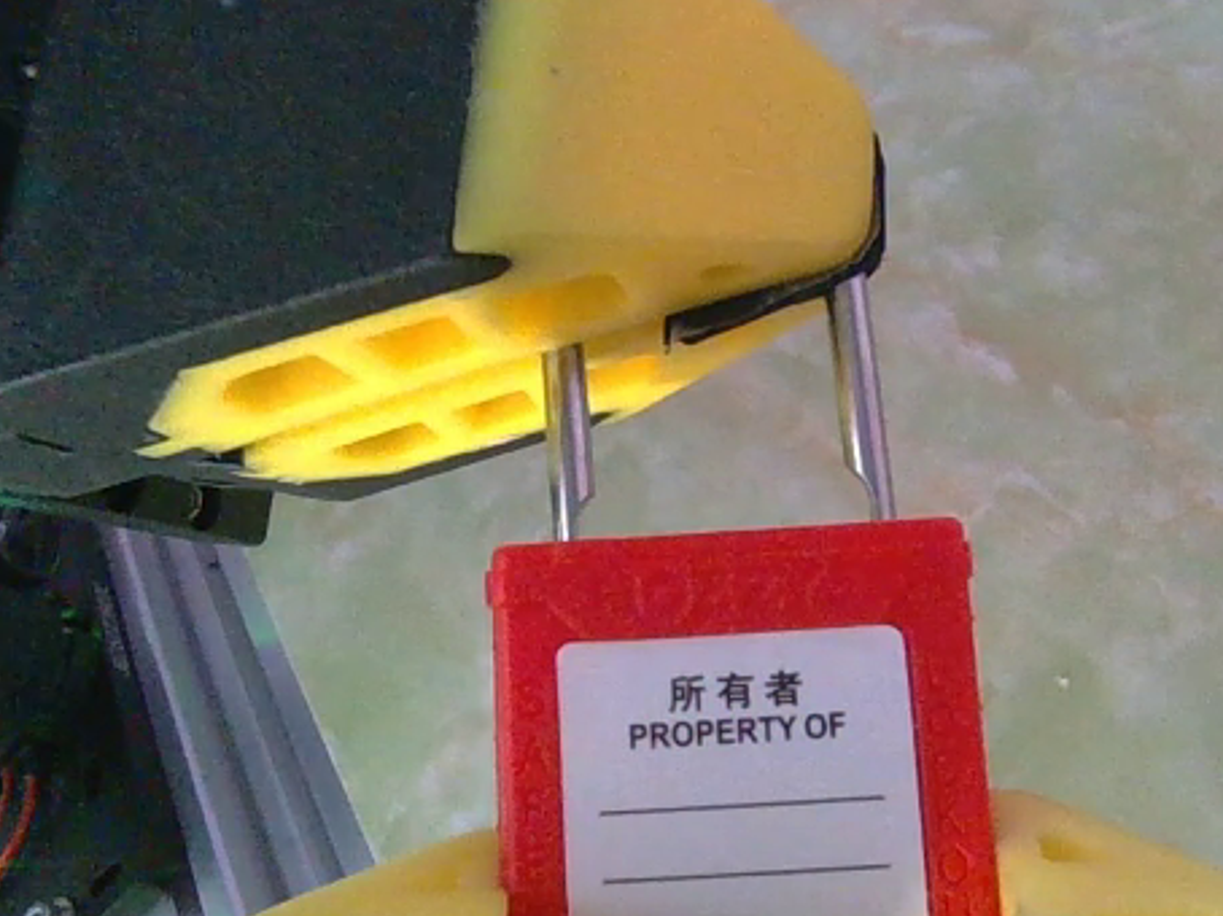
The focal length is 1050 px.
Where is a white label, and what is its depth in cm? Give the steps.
Location: (739, 766)
Edge pixels: (568, 850), (920, 831)
Apparent size = √((920 − 568)² + (850 − 831)²) = 353 px
Actual size ≈ 2.6 cm
Distance = focal length × actual size ÷ apparent size = 1050 × 2.6 ÷ 353 = 7.7 cm
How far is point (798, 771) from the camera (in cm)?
7.8
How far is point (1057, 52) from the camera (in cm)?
29.1
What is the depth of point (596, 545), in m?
0.08
